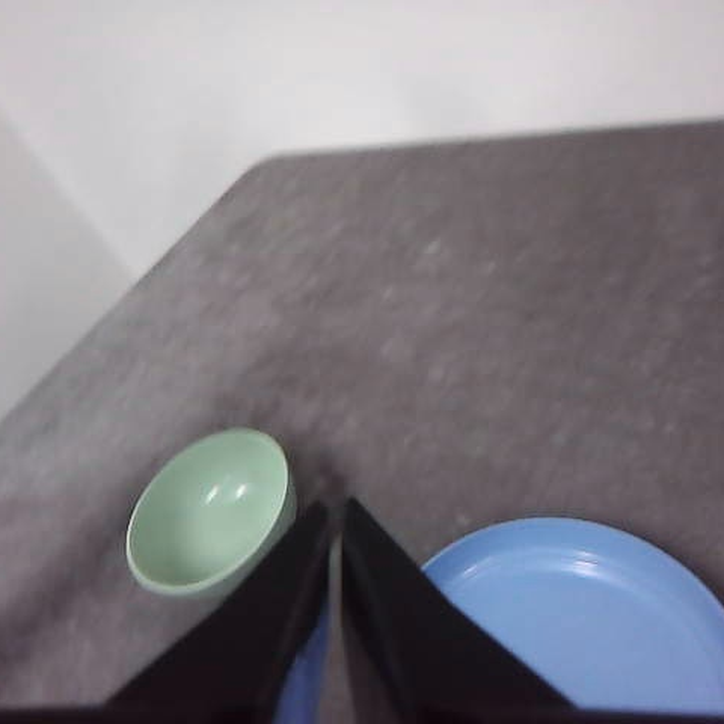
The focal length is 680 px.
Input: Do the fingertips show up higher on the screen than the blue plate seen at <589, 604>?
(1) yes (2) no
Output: (1) yes
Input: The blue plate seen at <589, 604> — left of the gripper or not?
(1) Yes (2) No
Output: (2) No
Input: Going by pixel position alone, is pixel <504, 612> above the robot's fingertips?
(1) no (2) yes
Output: (1) no
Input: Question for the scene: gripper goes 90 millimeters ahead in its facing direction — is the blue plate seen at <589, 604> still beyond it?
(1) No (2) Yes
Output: (2) Yes
